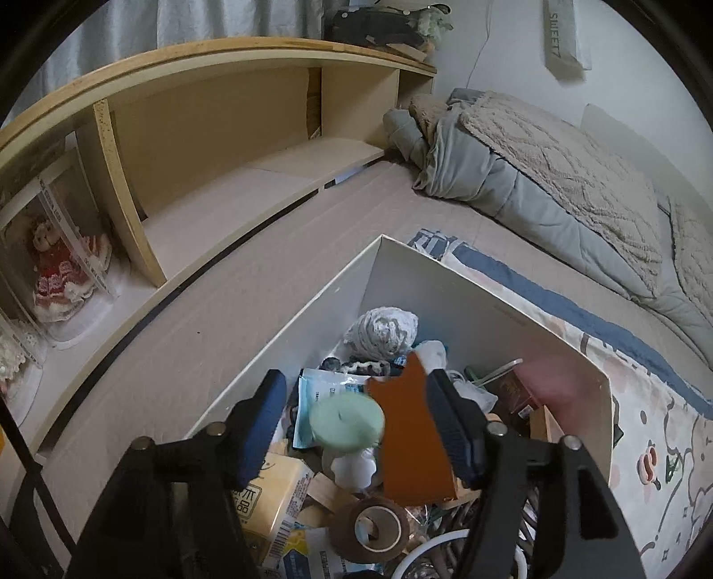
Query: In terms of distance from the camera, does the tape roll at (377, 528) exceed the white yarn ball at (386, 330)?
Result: no
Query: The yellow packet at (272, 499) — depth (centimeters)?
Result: 11.7 centimeters
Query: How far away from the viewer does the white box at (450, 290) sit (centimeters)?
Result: 21.0 centimeters
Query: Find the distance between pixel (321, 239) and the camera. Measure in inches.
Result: 16.0 inches
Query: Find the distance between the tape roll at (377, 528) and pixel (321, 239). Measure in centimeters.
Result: 37.4 centimeters
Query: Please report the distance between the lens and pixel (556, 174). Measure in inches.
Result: 16.9 inches
